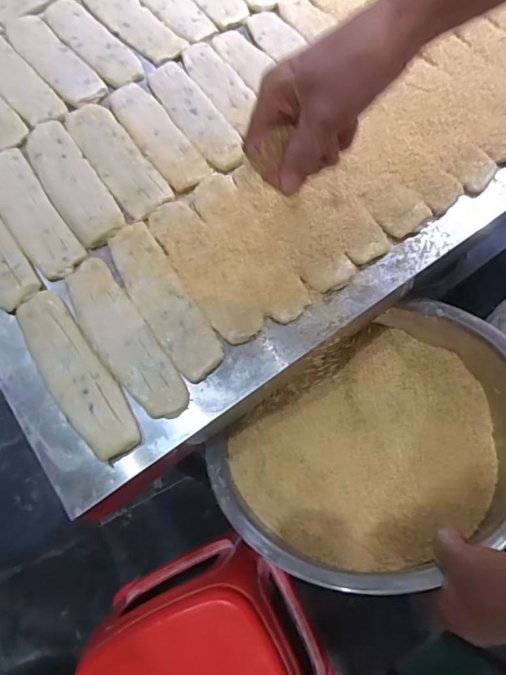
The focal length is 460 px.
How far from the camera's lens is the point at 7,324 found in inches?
18.70

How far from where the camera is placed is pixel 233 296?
0.47 metres

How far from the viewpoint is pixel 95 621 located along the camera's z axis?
108.7cm

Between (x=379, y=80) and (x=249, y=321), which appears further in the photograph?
(x=249, y=321)

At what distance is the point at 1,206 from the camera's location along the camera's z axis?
51.5 cm

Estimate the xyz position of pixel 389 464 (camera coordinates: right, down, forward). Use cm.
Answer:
(14.4, 13.4, 48.6)

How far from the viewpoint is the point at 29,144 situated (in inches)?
21.66

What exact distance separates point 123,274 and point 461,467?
0.40 m

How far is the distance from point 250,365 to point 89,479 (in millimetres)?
181

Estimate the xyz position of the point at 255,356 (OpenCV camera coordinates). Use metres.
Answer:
(0.003, 0.019, 0.456)

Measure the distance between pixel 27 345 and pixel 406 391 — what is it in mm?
418

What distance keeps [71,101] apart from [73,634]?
112.6cm

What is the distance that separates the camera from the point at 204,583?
2.390 feet

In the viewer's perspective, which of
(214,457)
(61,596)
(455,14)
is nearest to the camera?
(455,14)

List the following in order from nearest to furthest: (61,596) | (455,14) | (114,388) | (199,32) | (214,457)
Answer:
1. (455,14)
2. (114,388)
3. (214,457)
4. (199,32)
5. (61,596)

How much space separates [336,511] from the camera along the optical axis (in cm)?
46.8

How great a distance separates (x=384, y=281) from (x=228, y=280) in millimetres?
162

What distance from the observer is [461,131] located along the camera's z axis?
0.54 metres

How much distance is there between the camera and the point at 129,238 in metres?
0.49

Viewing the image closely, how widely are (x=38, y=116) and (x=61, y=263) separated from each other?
0.21m

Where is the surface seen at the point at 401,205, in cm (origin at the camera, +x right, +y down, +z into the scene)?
(16.2, -14.4, 50.3)

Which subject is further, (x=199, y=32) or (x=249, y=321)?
(x=199, y=32)

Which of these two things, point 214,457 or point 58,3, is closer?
point 214,457
